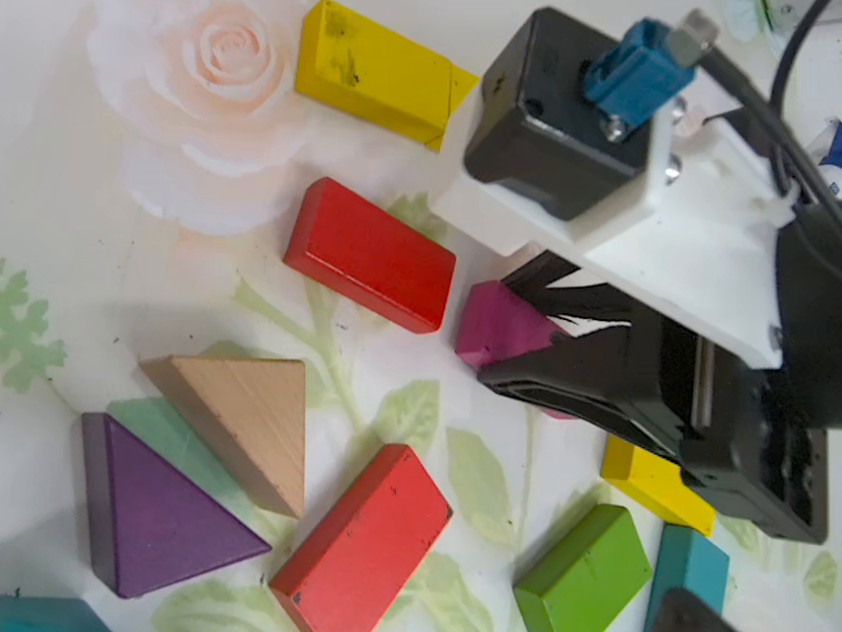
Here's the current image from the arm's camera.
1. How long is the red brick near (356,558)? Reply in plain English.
The actual length of the red brick near (356,558) is close to 0.061 m.
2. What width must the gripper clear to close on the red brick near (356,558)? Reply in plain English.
The estimated width of the red brick near (356,558) is 0.033 m.
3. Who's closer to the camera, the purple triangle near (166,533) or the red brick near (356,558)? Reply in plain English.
The nearer to the camera, of the purple triangle near (166,533) and the red brick near (356,558), is the purple triangle.
